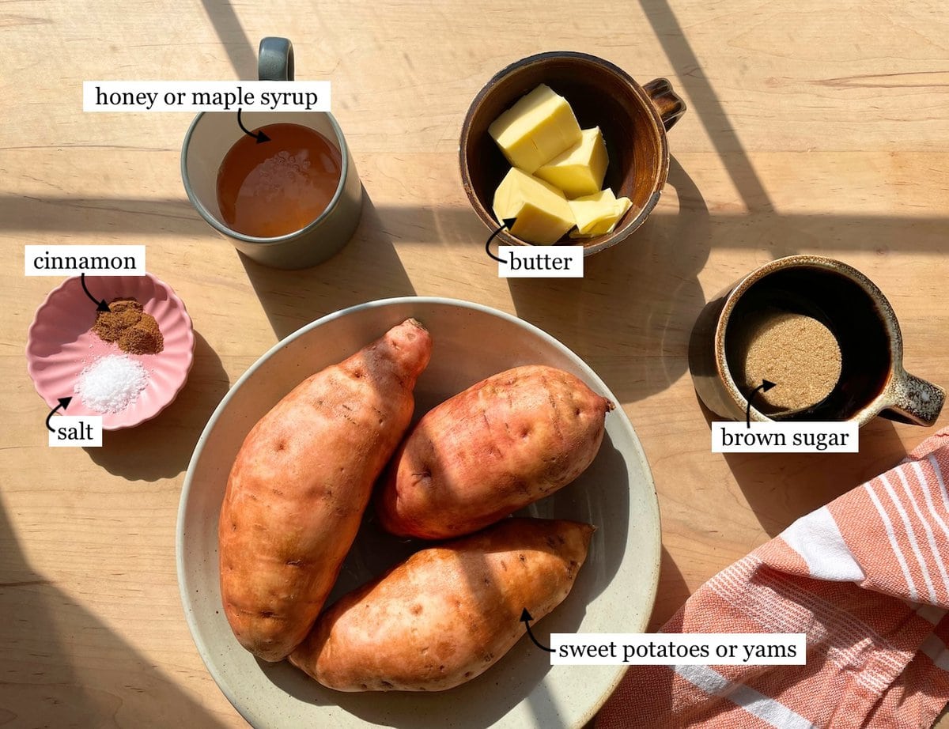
* **the pink scalloped dish at (89, 351) grasp width:** 9 cm.
* **the pink scalloped dish at (89, 351) camera depth:** 49 cm.
* **shallower of the sweet potato at (311, 487) and the brown ceramic bowl at (590, 107):** The sweet potato.
